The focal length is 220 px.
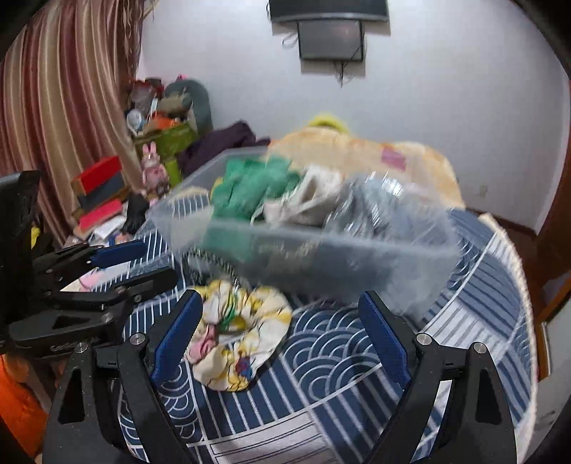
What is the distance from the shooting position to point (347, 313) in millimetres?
158

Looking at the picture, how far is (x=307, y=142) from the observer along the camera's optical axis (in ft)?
2.292

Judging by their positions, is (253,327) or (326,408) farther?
(253,327)

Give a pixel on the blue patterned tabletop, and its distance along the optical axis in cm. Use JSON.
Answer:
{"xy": [357, 375], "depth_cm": 12.0}

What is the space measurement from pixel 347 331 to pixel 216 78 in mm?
1813

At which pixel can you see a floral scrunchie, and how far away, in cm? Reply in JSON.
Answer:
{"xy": [239, 336], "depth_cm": 14.7}

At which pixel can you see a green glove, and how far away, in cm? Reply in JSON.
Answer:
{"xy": [250, 189], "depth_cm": 18.7}

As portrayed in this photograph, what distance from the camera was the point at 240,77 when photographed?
1.279 metres

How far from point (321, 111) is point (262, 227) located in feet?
4.783

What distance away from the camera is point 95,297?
96 millimetres

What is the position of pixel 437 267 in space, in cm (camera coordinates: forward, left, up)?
(10.0, -8.9, -1.7)

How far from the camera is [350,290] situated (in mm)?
146

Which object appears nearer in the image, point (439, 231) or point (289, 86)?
point (439, 231)

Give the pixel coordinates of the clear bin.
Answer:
(321, 250)

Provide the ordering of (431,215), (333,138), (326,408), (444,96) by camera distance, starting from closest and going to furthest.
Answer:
1. (326,408)
2. (431,215)
3. (333,138)
4. (444,96)

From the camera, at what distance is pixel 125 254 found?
172mm

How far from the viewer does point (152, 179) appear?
932 millimetres

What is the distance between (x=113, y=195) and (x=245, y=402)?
1.172 m

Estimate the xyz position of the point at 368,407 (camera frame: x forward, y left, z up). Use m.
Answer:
(0.100, -0.057, -0.108)

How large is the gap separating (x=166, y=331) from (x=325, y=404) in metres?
0.108

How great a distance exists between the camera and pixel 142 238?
0.297 metres
